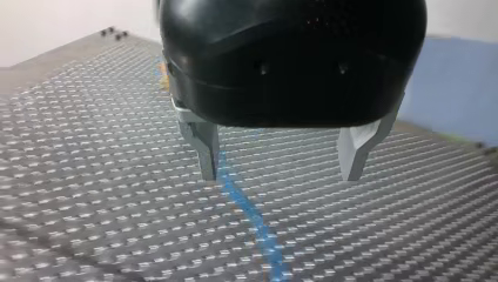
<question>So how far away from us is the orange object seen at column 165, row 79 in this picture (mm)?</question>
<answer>613 mm</answer>
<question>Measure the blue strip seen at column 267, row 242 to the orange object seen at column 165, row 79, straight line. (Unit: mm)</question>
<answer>371 mm</answer>
